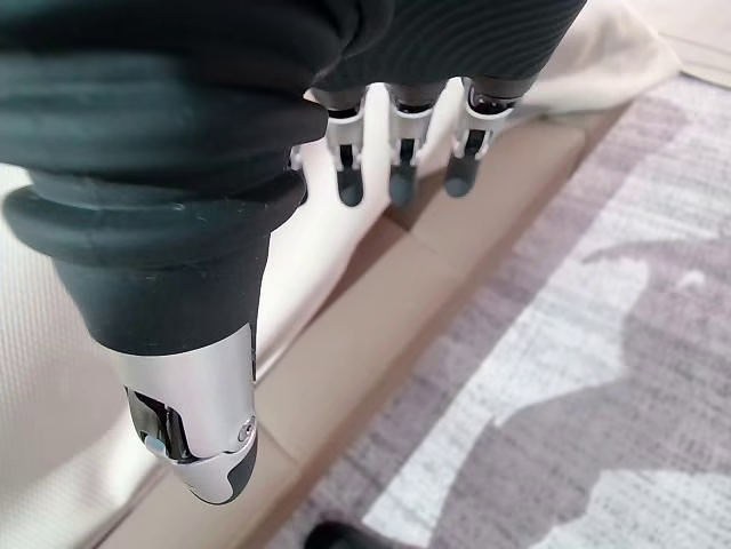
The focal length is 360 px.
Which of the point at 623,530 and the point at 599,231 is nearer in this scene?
the point at 623,530

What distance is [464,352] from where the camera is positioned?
0.55 metres

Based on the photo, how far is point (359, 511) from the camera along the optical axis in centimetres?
46.4

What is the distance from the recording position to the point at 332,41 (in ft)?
0.20

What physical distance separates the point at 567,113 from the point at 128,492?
0.57 meters

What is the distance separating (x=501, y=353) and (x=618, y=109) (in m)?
0.35

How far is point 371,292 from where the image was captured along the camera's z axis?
349 millimetres

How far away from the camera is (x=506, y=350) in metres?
0.54

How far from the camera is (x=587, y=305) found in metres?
0.56

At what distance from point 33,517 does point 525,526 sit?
0.48 meters

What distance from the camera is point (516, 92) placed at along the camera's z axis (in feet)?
0.40

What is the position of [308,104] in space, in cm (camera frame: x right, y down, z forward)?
(-0.7, -3.3, 6.4)

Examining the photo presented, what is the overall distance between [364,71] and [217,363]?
8.6 centimetres

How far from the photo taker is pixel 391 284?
353 millimetres

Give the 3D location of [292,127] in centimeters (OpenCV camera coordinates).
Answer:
(-0.9, -2.8, 6.1)

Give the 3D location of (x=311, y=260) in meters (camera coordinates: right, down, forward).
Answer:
(-0.032, -0.027, 0.306)

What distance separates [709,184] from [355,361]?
0.73 metres

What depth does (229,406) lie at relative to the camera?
0.217ft

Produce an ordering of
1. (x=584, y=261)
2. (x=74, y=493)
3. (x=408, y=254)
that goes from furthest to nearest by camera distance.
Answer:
1. (x=584, y=261)
2. (x=408, y=254)
3. (x=74, y=493)

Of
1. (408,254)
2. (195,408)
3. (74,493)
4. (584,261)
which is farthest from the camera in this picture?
(584,261)

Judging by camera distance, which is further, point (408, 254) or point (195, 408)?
point (408, 254)

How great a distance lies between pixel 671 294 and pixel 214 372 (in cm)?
70.6

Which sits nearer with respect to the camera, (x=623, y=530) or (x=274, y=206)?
(x=274, y=206)
